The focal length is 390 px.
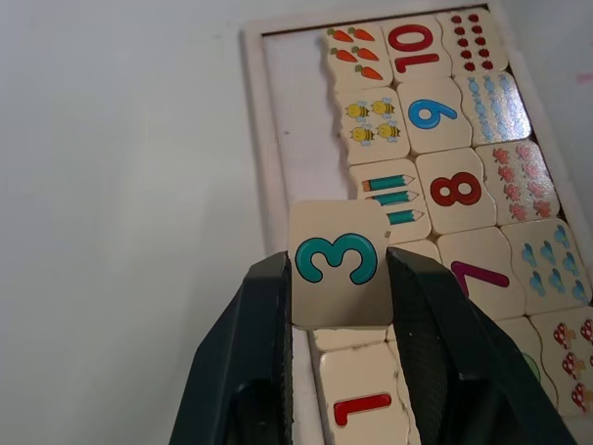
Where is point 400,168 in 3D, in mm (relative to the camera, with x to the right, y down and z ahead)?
(45, -23, 164)

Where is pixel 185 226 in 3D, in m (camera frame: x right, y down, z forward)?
(-0.047, 0.002, 0.164)

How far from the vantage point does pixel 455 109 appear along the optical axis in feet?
0.561

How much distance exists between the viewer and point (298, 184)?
165mm

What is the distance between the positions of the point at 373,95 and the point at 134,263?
0.127 meters

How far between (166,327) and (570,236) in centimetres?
16.7

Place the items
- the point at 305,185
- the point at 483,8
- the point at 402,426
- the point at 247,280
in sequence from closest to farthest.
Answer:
the point at 247,280, the point at 402,426, the point at 305,185, the point at 483,8

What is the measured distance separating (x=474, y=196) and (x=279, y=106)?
94 millimetres

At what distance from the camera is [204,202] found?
0.166 m

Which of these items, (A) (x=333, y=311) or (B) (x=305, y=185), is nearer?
(A) (x=333, y=311)

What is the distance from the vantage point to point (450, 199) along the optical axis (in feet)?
0.522

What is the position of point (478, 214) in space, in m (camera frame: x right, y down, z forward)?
(0.075, -0.003, 0.157)

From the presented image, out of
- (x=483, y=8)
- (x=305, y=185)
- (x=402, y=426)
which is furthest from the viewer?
(x=483, y=8)

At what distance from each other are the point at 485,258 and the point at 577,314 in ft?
0.131

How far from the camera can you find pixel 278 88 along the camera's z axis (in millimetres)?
179

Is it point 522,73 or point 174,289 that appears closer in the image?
point 174,289

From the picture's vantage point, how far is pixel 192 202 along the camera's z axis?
0.167m

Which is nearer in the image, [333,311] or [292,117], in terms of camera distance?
[333,311]

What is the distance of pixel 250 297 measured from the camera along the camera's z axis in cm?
7.6

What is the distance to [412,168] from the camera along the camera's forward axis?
0.163m

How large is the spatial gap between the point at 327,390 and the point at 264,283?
0.080 metres

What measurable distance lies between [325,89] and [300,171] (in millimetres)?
43

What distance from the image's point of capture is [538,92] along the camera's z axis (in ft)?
0.577
